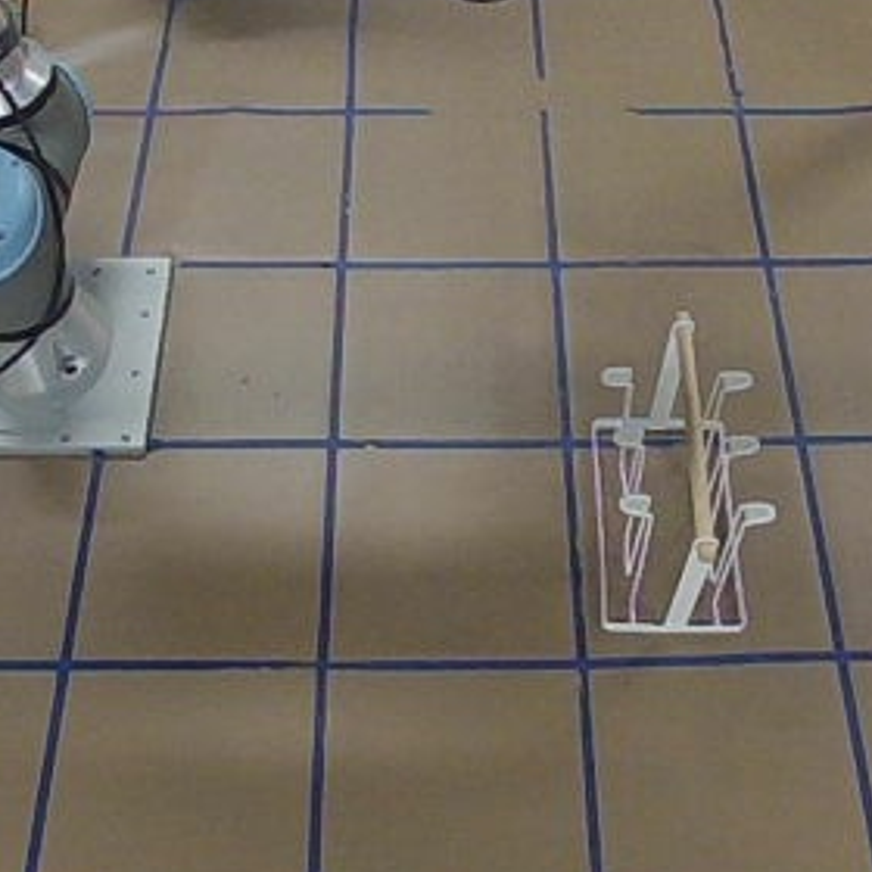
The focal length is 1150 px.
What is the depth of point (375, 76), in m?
1.450
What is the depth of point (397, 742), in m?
1.025
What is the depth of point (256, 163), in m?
1.376
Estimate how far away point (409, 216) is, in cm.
133.5
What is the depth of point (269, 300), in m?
1.270
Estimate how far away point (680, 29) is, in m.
1.492
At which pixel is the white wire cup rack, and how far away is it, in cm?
(671, 534), 111.2 cm
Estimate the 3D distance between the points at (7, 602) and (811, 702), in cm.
75.4
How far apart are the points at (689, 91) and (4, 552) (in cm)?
97.8
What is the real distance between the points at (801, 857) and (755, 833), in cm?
4.3
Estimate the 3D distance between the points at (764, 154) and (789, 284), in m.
0.206
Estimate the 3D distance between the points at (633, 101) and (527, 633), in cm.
72.8
